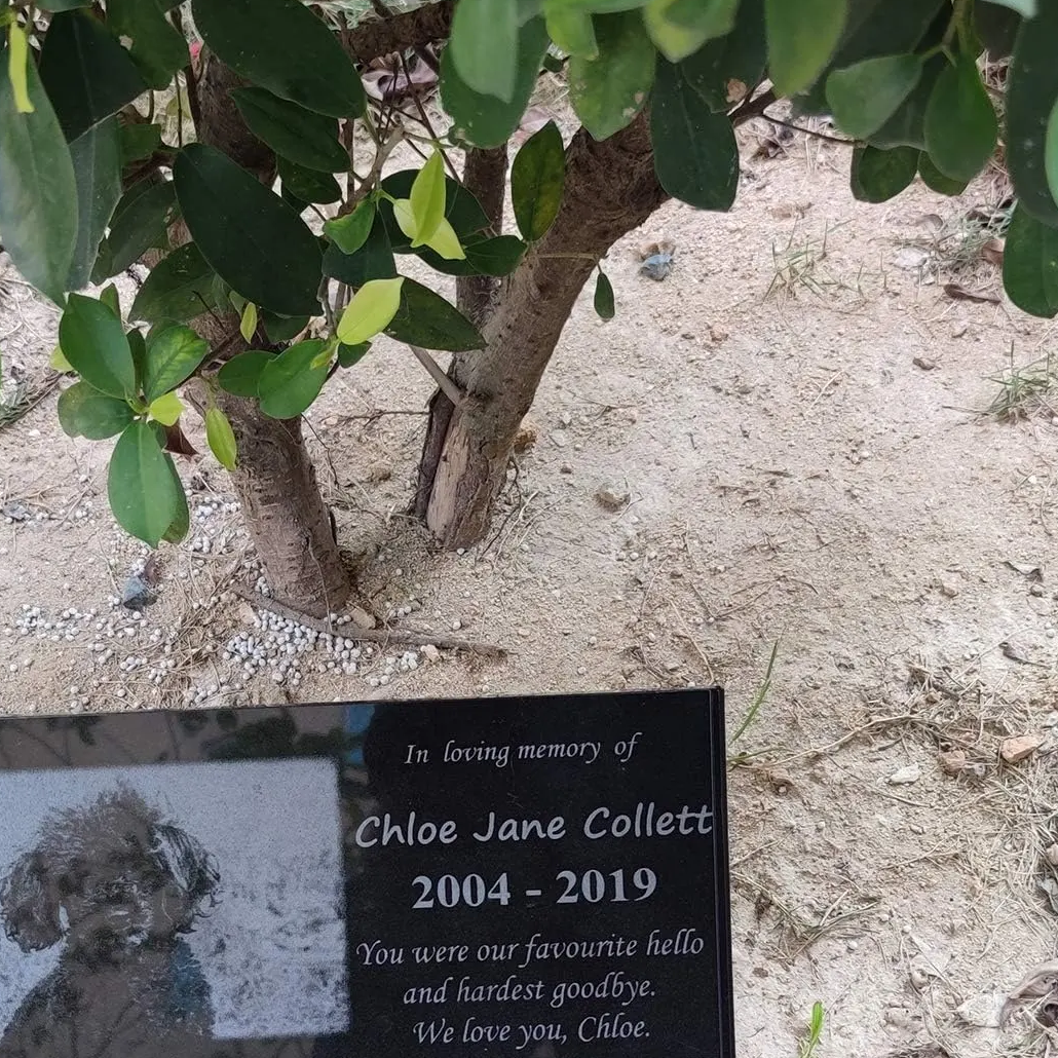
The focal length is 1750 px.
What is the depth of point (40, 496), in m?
0.976
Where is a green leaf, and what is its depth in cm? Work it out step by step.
Location: (31, 185)
Edge pixels: (3, 59), (52, 299)
Apparent size = √((52 - 3)² + (299 - 59)²) = 245 px
Actual size ≈ 6.0 cm
Depth = focal length · actual size / apparent size = 1750 · 6.0 / 245 = 42.9 cm
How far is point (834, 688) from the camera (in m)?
0.872
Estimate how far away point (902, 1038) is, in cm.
78.8
